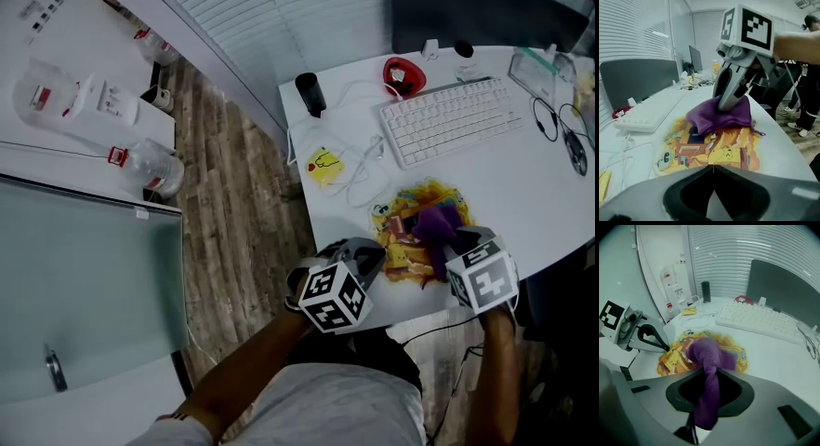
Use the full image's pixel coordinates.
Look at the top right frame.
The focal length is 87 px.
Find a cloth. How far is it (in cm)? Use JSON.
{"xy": [721, 115], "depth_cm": 18.7}
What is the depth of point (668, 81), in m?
0.70
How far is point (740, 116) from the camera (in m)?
0.19
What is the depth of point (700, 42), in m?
1.63
